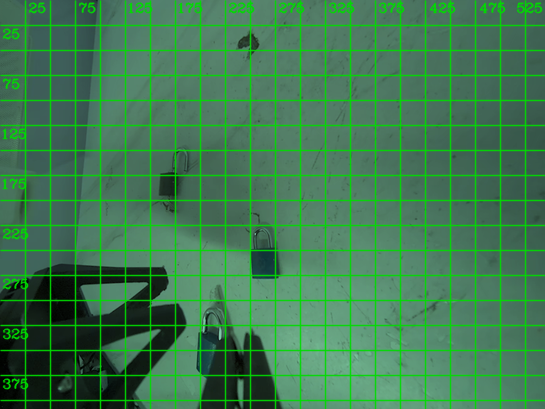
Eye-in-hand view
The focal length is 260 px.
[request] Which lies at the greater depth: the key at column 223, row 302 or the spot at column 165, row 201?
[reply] the spot at column 165, row 201
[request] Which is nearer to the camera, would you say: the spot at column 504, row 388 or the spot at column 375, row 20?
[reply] The spot at column 504, row 388, I think.
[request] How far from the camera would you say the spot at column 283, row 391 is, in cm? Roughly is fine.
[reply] The camera is 22 centimetres from the spot at column 283, row 391.
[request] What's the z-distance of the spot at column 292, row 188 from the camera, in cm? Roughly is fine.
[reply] Roughly 23 centimetres from the viewpoint.
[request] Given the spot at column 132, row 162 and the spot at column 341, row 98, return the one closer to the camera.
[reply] the spot at column 341, row 98
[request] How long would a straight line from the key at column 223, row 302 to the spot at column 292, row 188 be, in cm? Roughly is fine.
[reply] Roughly 13 centimetres.
